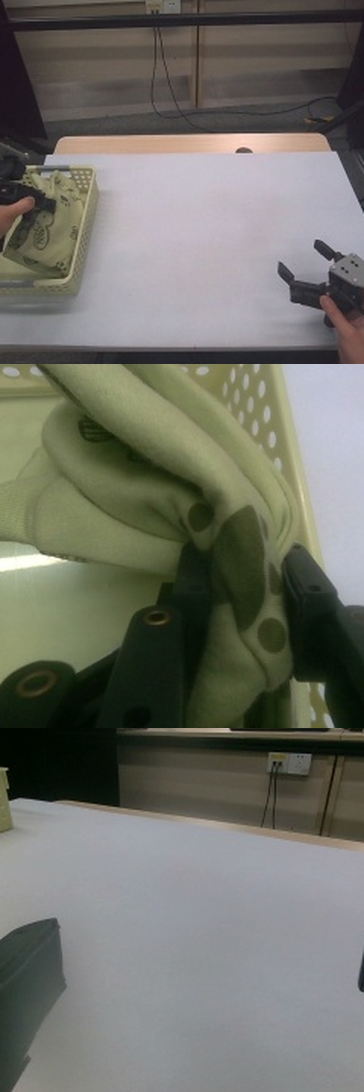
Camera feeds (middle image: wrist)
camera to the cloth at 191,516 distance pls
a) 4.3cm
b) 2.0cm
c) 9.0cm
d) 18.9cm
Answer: c
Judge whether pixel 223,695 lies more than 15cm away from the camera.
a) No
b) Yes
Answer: a
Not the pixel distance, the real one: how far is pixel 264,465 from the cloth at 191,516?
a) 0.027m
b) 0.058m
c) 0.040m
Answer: a
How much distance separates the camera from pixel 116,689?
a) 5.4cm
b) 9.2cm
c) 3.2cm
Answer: a
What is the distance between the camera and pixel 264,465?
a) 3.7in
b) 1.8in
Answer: a
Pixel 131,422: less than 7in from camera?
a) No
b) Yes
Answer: b
